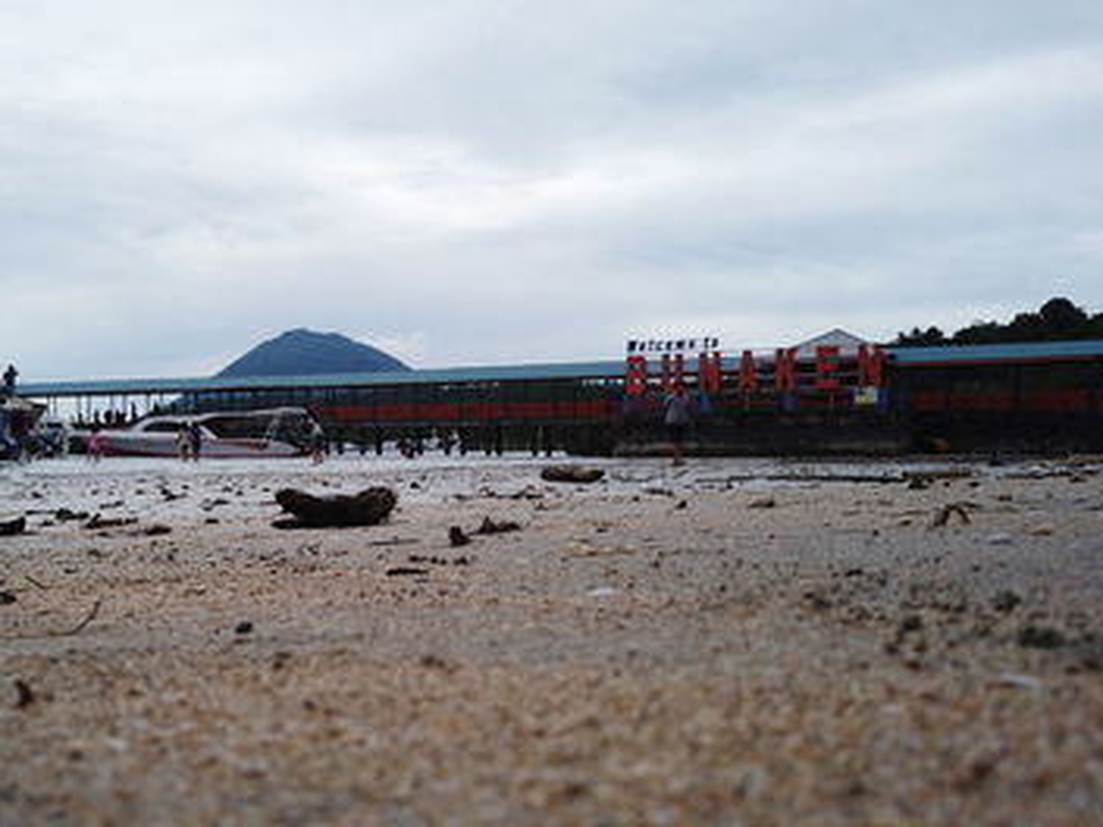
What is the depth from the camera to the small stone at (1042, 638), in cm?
308.0
